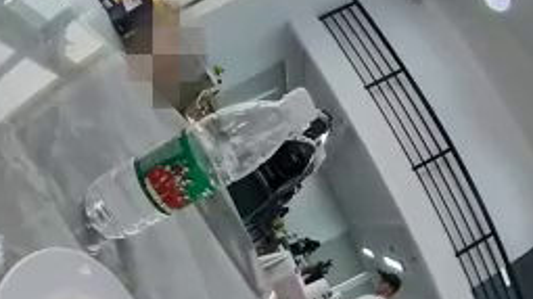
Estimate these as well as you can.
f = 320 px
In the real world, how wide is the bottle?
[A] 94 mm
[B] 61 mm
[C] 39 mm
[B]
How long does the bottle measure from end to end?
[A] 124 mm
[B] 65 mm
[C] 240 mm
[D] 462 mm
[C]
